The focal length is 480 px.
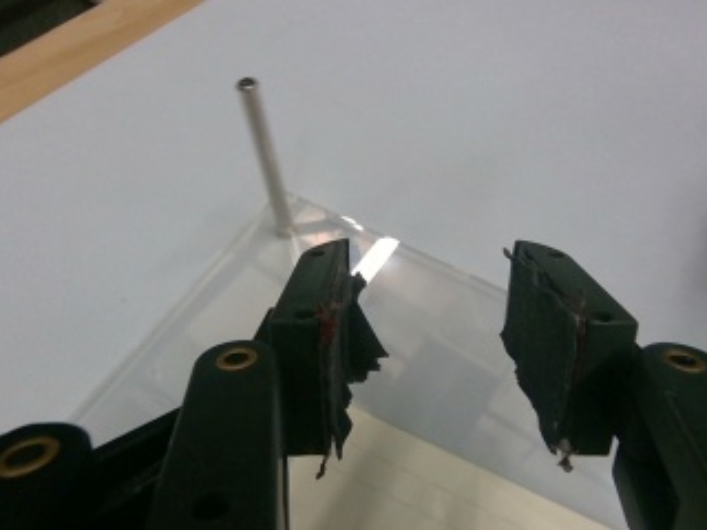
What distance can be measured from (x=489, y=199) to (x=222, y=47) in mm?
177

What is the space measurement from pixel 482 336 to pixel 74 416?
13.9cm

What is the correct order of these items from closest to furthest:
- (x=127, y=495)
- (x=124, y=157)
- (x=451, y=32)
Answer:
(x=127, y=495) < (x=124, y=157) < (x=451, y=32)

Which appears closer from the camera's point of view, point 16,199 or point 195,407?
point 195,407

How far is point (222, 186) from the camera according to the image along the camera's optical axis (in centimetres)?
21.5

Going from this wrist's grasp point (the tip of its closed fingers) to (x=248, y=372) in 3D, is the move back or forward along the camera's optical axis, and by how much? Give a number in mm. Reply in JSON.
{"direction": "back", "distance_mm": 42}

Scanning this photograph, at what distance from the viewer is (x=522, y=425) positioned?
0.150m

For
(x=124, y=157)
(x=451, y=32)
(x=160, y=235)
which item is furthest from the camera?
(x=451, y=32)

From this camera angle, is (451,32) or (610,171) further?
(451,32)

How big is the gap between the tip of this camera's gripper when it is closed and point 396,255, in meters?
0.079

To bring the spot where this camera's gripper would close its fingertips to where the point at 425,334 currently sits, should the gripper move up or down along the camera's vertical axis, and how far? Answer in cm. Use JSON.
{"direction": "down", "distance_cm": 2.3}

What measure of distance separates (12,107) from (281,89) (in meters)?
0.160

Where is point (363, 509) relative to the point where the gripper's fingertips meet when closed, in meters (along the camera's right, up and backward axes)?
(-0.015, -0.070, -0.030)

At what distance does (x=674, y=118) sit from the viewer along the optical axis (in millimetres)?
224

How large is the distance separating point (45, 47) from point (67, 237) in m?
0.186

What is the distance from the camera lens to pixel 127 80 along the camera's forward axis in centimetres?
26.0

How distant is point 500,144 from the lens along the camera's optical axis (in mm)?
221

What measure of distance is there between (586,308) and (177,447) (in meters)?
0.062

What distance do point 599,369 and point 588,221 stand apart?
0.138 metres

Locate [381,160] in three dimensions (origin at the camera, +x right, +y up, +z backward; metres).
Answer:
(0.013, 0.048, -0.219)

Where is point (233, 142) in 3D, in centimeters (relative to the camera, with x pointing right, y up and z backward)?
(-5.6, 5.8, -23.0)

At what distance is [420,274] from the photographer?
0.603 feet

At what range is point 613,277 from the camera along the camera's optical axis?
0.178 m

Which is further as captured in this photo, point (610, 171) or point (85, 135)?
point (85, 135)

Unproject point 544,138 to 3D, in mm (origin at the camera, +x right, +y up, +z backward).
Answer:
(91, 60, -221)

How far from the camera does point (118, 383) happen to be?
168 millimetres

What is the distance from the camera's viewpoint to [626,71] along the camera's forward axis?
0.246m
